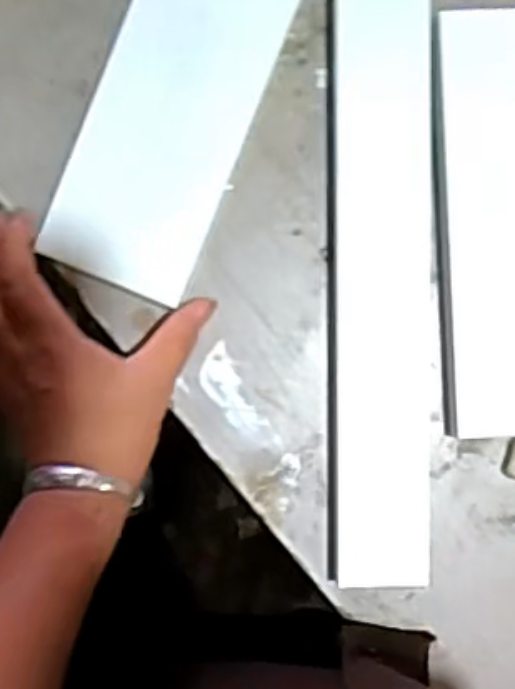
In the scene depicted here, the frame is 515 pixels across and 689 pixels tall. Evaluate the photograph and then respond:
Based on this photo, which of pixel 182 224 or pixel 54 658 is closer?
pixel 54 658

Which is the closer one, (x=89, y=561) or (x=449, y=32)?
(x=89, y=561)

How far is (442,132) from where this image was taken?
19.33 inches

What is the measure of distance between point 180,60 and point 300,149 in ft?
0.250

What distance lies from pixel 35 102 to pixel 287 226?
0.145 metres

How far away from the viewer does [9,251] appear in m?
0.466

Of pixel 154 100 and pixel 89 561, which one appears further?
pixel 154 100

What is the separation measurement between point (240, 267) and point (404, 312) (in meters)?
0.090

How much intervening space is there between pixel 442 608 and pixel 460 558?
2.9 centimetres

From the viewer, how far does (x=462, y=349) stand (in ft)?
1.622

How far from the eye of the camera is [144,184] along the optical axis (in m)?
0.485

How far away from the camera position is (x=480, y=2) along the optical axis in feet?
1.642

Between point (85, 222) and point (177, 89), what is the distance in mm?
81

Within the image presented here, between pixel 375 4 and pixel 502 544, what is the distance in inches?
11.62

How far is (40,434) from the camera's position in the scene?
0.454 metres

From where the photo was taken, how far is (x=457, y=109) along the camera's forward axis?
19.32 inches

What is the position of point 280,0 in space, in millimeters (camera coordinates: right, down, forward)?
(12, -173, 487)

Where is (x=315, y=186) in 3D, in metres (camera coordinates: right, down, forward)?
(0.031, -0.084, 0.504)

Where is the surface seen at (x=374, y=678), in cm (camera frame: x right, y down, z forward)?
(5.7, 16.2, 44.5)

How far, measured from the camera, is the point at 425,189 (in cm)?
49.2

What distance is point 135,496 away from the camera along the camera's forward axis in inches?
18.00
